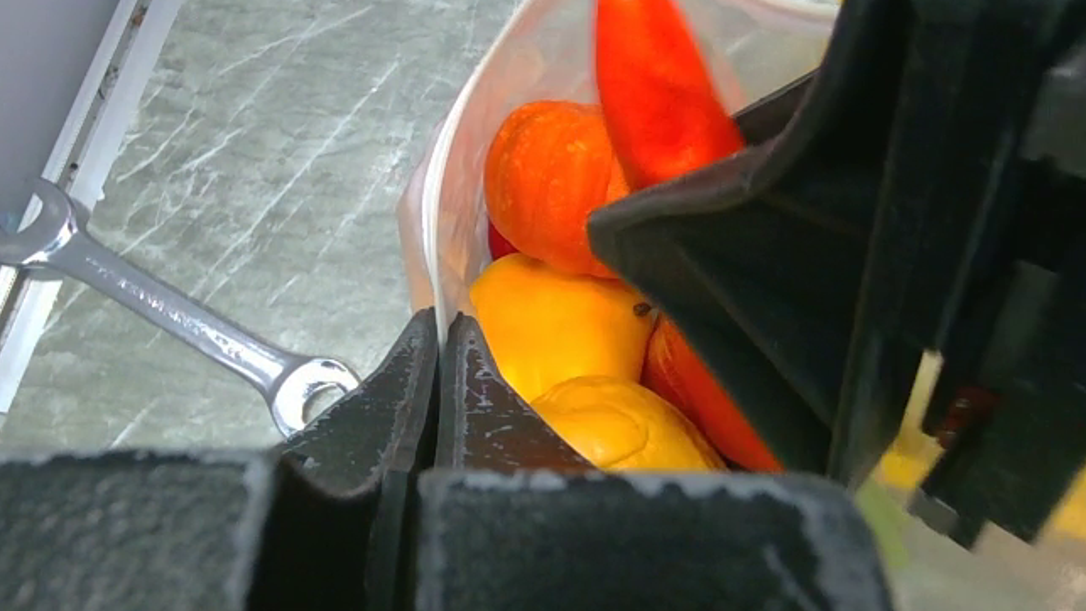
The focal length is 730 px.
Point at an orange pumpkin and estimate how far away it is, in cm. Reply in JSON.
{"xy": [544, 179], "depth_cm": 20.7}
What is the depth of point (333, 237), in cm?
37.5
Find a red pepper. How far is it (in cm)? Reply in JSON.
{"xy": [646, 53], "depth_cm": 16.3}
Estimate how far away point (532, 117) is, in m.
0.209
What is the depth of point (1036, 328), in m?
0.079
